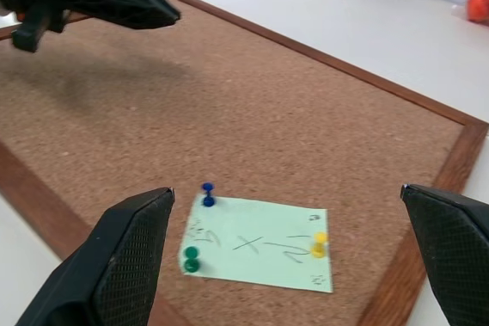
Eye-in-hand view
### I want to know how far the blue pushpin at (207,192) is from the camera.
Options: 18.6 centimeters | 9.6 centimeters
18.6 centimeters

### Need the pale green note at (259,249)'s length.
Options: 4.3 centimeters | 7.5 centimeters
7.5 centimeters

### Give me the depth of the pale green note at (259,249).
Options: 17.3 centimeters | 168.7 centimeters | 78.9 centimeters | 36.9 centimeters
17.3 centimeters

